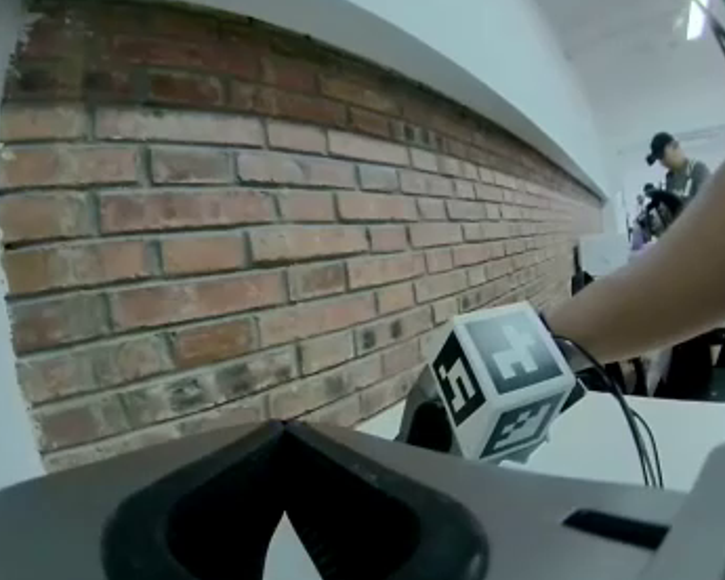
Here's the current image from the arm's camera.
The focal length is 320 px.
Give the depth of the spot at (490, 129) relative to the camera. (in centimetres) A rough figure will do. Just the number.
=> 105
Is the spot at (5, 211) or is the spot at (293, 3) the farther one from the camera?
=> spot at (293, 3)
is the spot at (230, 209) further away than 20 cm from cam
=> yes
Need to know if the spot at (301, 26) is further from the camera than the spot at (181, 293).
=> yes
how far is the spot at (301, 26) from the spot at (141, 381) in real life
(in centimetres) A rough figure will do. Just the number.
=> 57
Find the depth of the spot at (141, 381). (in centimetres) A rough figure will do. Just the number.
=> 30
